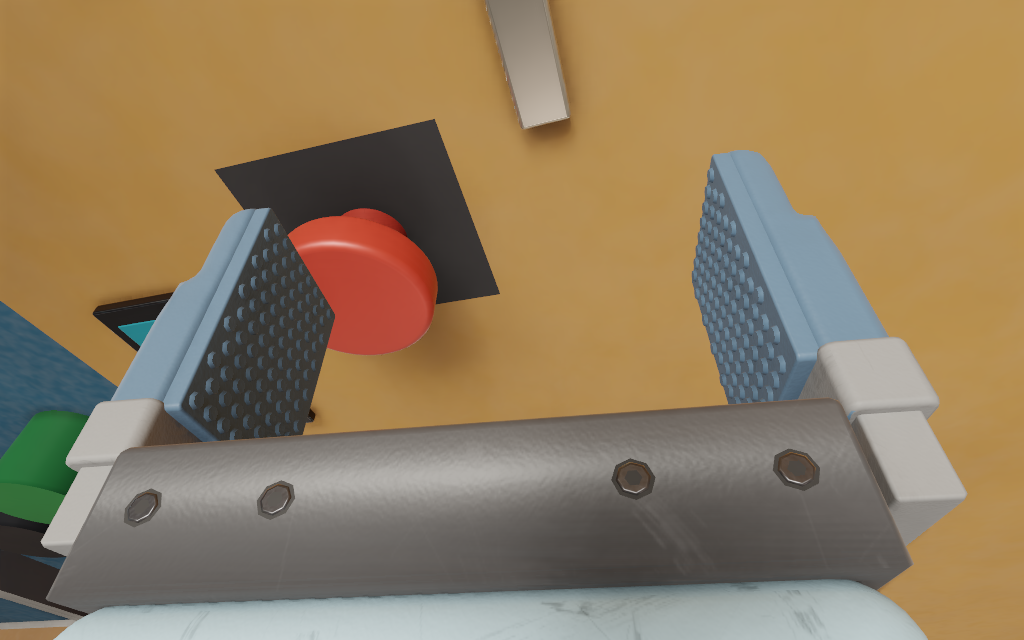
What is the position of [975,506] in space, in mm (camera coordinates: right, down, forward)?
(437, 176, 511)

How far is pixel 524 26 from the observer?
19.8 cm

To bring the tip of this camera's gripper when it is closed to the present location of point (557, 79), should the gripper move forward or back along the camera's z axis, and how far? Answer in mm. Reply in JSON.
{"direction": "forward", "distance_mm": 82}

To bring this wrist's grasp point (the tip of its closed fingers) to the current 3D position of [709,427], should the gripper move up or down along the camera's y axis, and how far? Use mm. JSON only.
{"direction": "down", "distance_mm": 31}

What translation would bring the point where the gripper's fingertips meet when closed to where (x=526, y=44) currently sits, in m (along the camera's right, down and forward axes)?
(0.009, -0.085, 0.072)

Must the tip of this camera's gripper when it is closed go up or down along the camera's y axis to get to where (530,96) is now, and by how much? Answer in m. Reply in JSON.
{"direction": "up", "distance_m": 0.072}

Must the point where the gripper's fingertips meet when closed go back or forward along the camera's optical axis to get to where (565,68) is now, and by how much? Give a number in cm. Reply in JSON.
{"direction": "forward", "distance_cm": 8.6}

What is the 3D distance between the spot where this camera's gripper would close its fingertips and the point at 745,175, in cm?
5.6

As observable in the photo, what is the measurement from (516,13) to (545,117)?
4.1 centimetres

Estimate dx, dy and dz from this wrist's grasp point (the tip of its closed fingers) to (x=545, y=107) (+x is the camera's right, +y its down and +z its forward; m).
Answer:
(0.017, -0.069, 0.090)

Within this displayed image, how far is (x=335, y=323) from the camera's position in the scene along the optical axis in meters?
0.26

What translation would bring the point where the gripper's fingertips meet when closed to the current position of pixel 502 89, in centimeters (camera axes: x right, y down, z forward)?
(0.0, -7.7, 9.3)

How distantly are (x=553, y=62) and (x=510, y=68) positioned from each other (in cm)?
1.7

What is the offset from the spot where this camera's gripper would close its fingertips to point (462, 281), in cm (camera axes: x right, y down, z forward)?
(-2.4, -0.4, 17.6)

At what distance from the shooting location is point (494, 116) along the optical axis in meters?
0.23

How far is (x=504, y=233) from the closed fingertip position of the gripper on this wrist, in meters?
0.15

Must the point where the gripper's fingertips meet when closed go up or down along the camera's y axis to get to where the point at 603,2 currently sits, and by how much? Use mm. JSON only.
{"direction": "up", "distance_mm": 98}

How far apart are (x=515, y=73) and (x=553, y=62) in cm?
1.5

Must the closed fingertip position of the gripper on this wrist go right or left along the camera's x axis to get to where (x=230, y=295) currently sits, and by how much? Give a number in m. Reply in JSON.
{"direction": "left", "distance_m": 0.050}

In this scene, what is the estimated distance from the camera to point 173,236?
0.937 ft
